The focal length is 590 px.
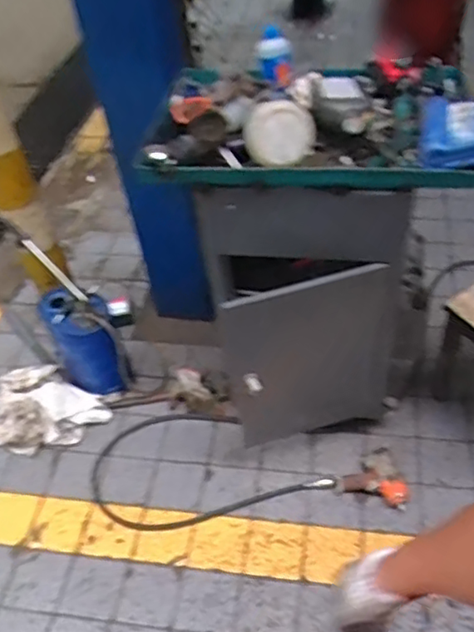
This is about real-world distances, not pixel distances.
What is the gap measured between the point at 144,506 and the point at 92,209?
1537mm

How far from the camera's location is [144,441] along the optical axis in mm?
1860

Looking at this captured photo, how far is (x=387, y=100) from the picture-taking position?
4.573ft

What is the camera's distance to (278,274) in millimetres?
1411

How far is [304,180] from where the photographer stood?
3.871 feet

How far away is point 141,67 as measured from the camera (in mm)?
1524

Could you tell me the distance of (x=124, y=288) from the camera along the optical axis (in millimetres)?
2186

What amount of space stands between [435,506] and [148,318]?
1.177 metres

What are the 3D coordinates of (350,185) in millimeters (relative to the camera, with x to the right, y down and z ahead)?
(222, -254, 1161)

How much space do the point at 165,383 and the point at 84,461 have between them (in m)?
0.367

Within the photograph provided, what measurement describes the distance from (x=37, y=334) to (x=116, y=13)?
1173 millimetres

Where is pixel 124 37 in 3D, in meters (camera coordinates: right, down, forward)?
(-0.270, -0.667, 1.458)

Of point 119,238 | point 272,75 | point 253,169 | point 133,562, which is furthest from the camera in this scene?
point 119,238

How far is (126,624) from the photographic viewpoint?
1.470m

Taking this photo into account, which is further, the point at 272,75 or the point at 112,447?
the point at 112,447

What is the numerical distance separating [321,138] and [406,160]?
19.0cm

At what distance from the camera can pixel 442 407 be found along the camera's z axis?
1.763 m

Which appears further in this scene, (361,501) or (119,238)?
(119,238)

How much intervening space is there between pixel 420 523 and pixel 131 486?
82.5 centimetres

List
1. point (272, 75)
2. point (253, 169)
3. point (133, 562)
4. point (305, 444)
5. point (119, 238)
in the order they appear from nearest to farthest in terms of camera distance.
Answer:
point (253, 169), point (272, 75), point (133, 562), point (305, 444), point (119, 238)

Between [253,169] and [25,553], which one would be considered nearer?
[253,169]

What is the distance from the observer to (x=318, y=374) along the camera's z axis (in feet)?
5.525

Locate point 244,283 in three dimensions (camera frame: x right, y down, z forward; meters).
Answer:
(0.019, -0.079, 1.444)
